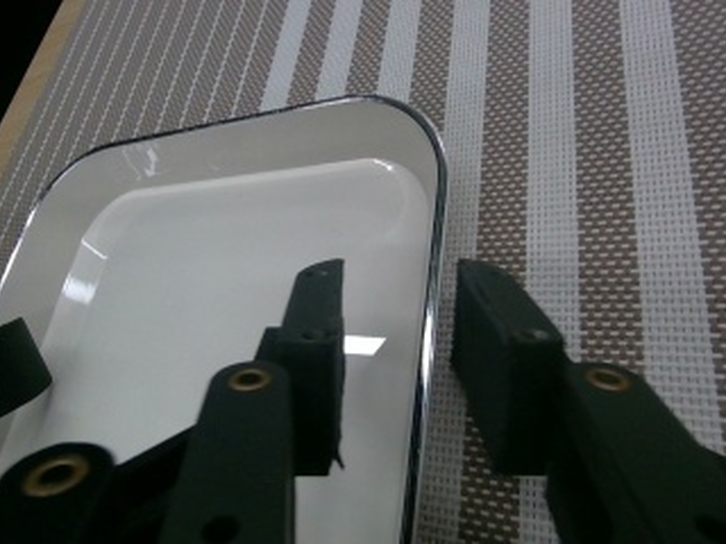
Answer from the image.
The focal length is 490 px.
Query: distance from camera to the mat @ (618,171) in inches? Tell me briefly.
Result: Depth: 4.4 inches.
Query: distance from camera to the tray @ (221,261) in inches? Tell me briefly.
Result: Depth: 6.0 inches.
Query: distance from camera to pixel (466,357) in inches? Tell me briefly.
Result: Depth: 3.4 inches.
